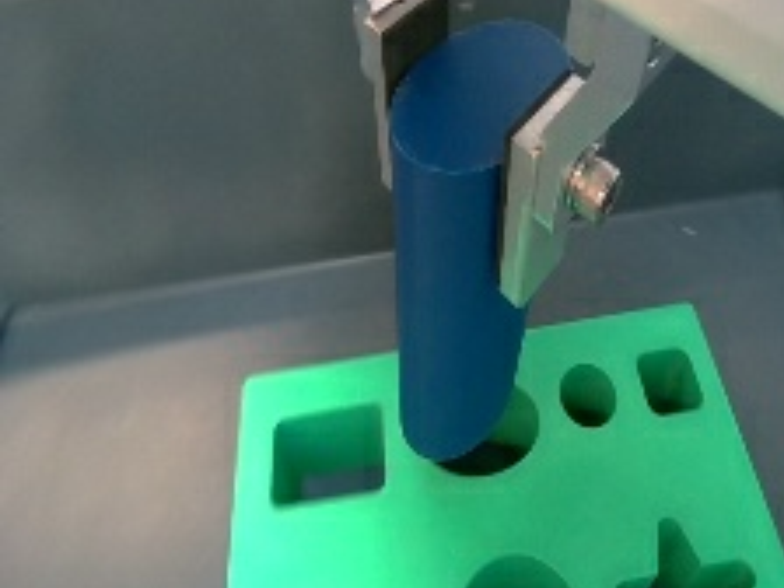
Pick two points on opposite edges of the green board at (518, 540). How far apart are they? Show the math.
Actual span ≈ 23.0 cm
Edges: (232, 540), (778, 540)
Span in the image = 778 - 232 = 546 px
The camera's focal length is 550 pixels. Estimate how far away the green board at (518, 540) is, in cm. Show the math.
Depth = focal length * actual span / span in the image = 550 * 23.0 / 546 = 23.2 cm
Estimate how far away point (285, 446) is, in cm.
27.4
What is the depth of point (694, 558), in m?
0.224
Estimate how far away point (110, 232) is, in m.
0.344
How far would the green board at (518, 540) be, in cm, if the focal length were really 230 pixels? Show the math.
Depth = focal length * actual span / span in the image = 230 * 23.0 / 546 = 9.7 cm
